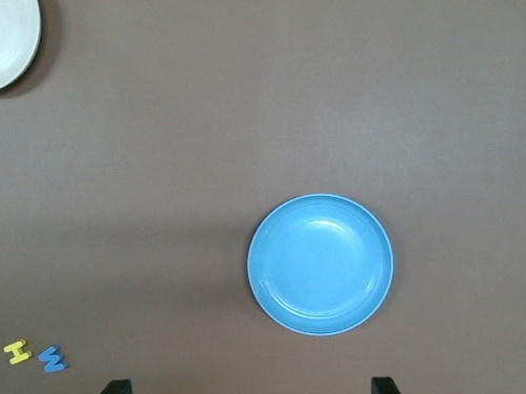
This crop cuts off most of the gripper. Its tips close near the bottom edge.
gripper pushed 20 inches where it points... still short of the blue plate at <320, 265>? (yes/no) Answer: No.
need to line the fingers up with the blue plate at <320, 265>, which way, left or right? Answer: Right.
